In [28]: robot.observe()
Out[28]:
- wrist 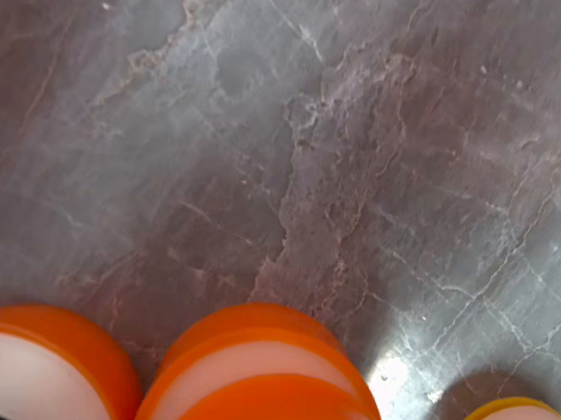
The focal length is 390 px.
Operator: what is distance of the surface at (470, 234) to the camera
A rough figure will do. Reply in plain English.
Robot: Along the camera's viewing axis, the surface at (470, 234) is 5 in out.
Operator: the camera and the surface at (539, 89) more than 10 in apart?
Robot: No
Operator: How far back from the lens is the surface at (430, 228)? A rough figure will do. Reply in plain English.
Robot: In this image, the depth of the surface at (430, 228) is roughly 5 in.
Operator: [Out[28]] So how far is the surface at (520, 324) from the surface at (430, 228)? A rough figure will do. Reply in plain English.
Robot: The surface at (520, 324) and the surface at (430, 228) sit about 2 in from each other.
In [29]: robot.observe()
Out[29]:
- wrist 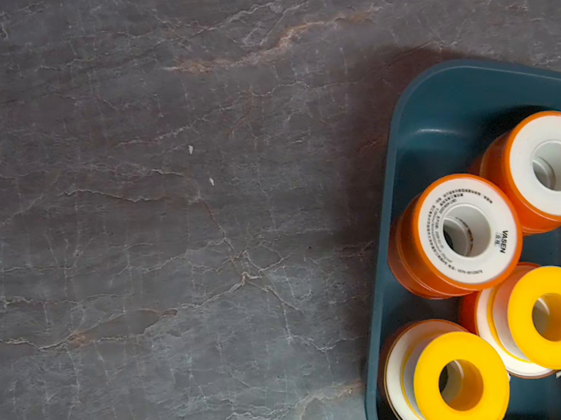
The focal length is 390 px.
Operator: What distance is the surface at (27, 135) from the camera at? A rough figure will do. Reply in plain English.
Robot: Measured from the camera, the surface at (27, 135) is 12 in away.
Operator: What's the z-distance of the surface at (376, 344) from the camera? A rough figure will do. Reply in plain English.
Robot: From the lens, the surface at (376, 344) is about 8 in away.
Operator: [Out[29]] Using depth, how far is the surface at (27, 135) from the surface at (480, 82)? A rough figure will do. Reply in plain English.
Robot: The direct distance between the surface at (27, 135) and the surface at (480, 82) works out to 13 in.
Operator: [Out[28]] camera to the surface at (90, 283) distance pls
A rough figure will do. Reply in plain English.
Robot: The camera sees the surface at (90, 283) at a depth of 5 in.
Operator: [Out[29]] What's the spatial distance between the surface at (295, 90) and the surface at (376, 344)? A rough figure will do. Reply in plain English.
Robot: The surface at (295, 90) and the surface at (376, 344) are 8 in apart.
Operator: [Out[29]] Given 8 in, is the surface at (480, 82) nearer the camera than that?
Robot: No
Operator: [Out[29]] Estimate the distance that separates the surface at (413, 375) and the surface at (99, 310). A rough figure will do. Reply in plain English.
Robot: The surface at (413, 375) and the surface at (99, 310) are 9 in apart.
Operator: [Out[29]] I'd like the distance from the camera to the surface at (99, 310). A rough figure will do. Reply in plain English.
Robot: The estimated depth of the surface at (99, 310) from the camera is 11 in.
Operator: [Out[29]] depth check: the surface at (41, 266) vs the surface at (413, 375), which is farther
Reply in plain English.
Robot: Between the surface at (41, 266) and the surface at (413, 375), the greater distance from the camera belongs to the surface at (41, 266).
